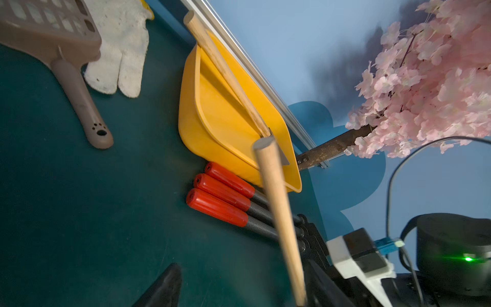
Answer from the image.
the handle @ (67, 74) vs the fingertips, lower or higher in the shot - Higher.
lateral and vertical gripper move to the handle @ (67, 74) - Left by 17.1 cm, then up by 8.9 cm.
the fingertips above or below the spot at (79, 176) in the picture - Below.
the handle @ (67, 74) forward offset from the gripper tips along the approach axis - 12.6 cm.
